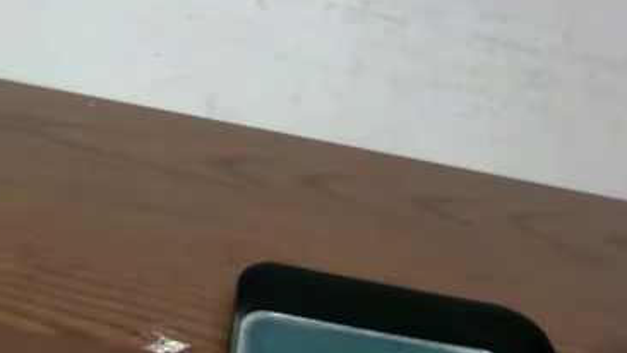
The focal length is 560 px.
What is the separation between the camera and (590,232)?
579 mm

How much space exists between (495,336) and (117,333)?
0.763ft

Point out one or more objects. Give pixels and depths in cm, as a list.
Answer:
- pale wall (384,21): 56.9 cm

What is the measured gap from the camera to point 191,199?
1.500ft

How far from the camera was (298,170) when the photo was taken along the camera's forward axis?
21.73 inches

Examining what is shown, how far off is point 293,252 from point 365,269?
0.186ft

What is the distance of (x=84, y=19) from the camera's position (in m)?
0.553

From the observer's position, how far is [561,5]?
1.875 feet

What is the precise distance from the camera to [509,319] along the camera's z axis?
1.143 ft

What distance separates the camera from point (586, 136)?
637mm

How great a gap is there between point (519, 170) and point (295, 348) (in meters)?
0.418

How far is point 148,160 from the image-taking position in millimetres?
499

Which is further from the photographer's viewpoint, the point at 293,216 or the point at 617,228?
the point at 617,228

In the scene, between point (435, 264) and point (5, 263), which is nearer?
point (5, 263)

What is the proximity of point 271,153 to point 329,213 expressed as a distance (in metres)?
0.111

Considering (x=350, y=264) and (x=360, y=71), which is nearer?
(x=350, y=264)

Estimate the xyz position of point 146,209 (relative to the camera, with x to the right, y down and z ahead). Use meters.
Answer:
(-0.132, 0.026, 0.428)

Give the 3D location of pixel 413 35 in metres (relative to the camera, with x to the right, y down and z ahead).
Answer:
(0.097, -0.140, 0.577)
